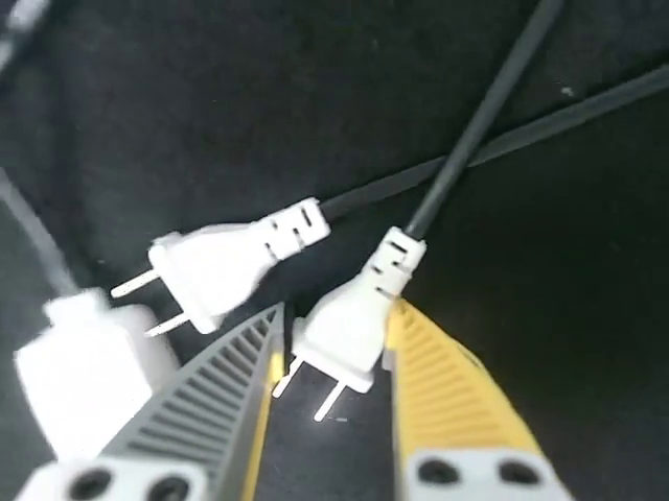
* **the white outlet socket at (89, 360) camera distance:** 11cm
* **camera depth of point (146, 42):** 11cm
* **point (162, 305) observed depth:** 13cm
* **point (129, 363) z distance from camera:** 11cm
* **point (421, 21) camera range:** 10cm
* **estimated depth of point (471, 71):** 10cm
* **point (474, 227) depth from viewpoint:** 11cm
